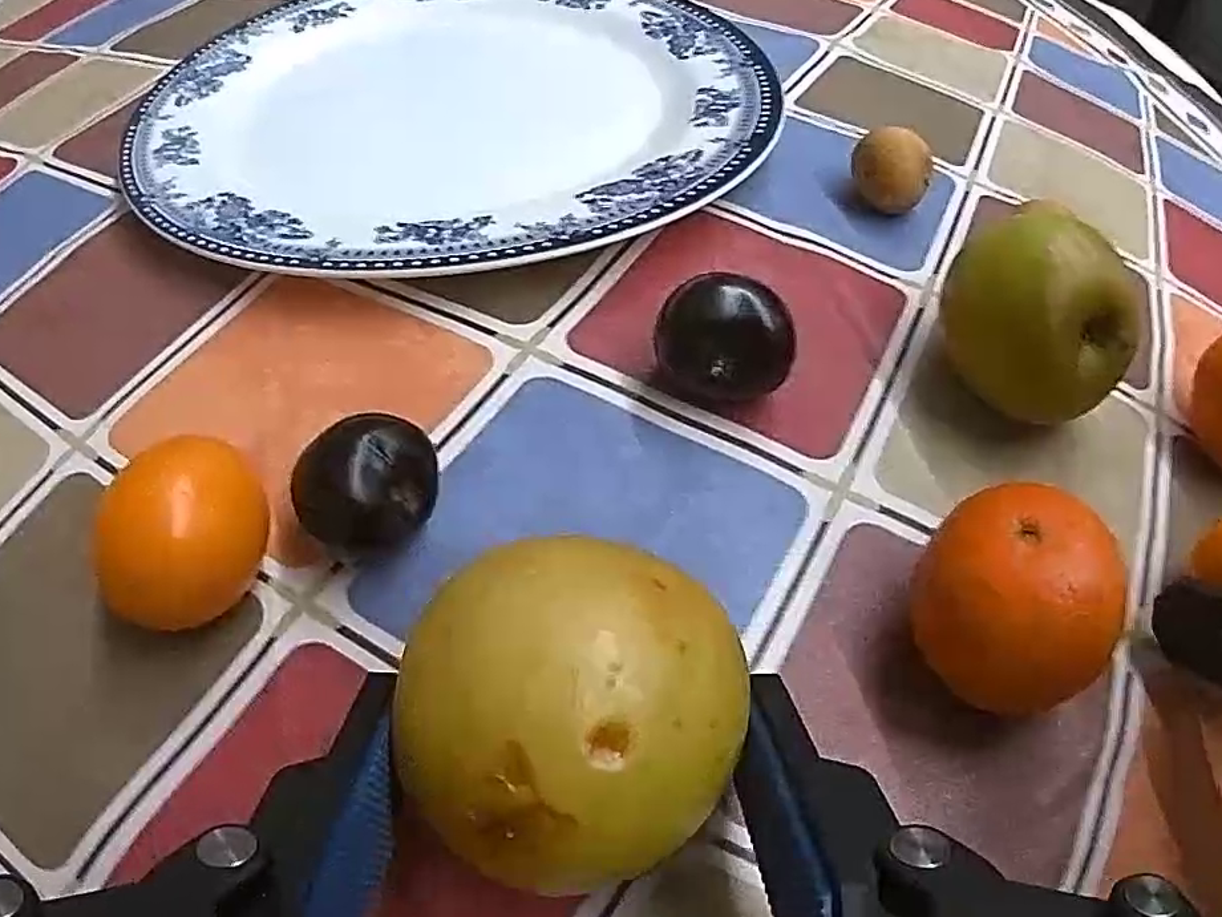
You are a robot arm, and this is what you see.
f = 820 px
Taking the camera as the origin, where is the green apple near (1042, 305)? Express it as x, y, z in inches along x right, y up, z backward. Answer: [3.8, 1.5, -5.8]
